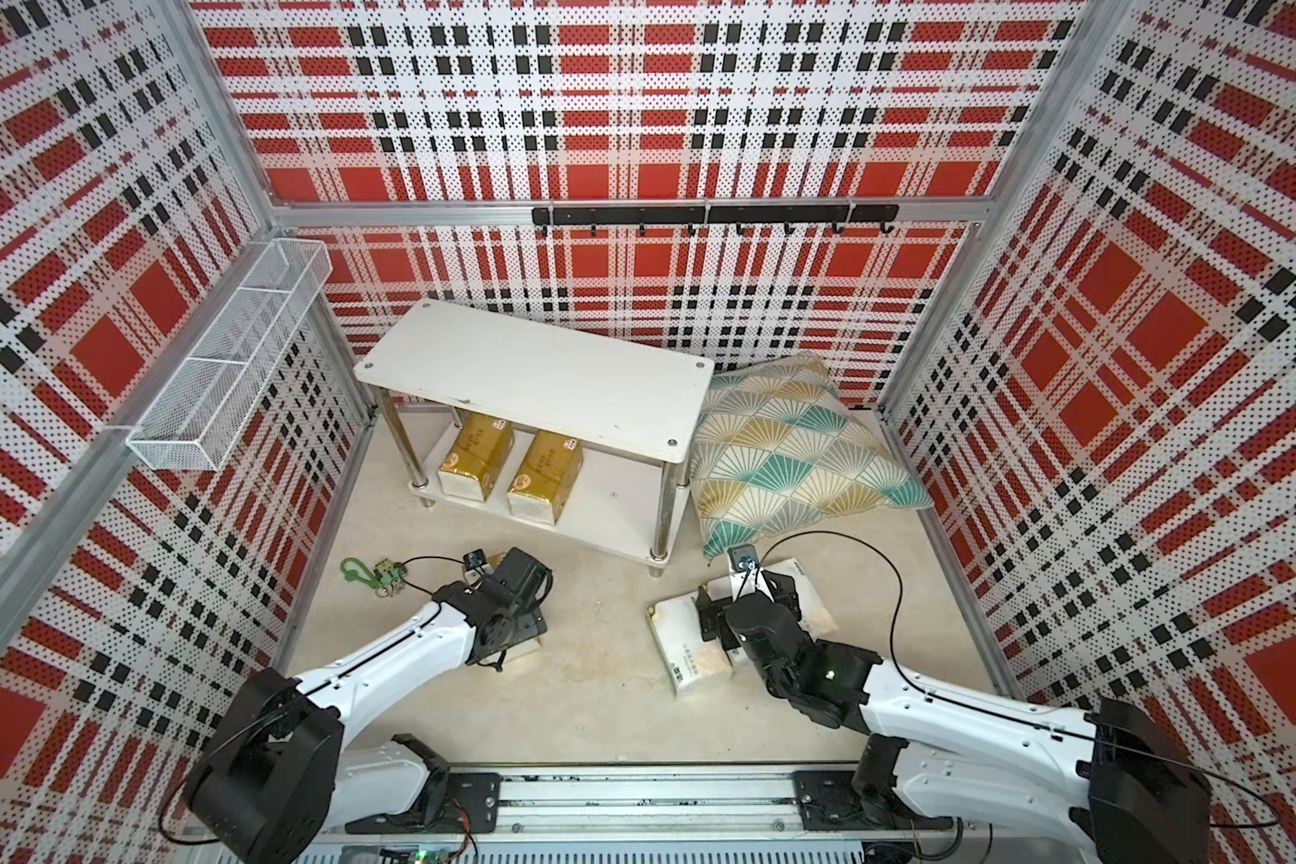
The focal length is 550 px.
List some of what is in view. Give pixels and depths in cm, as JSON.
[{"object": "green figure keychain", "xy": [387, 578], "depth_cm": 95.3}, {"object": "green circuit board", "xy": [387, 859], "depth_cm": 73.3}]
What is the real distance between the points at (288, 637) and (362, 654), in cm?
57.5
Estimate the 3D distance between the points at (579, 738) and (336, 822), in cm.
37.8
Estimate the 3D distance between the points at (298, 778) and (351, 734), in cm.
5.1
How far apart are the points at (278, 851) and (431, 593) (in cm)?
25.3
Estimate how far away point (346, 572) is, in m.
0.982
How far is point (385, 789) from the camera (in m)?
0.576
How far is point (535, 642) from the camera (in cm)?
90.9
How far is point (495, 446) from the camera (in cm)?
100.2
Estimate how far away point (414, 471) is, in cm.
99.6
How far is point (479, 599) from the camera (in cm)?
63.0
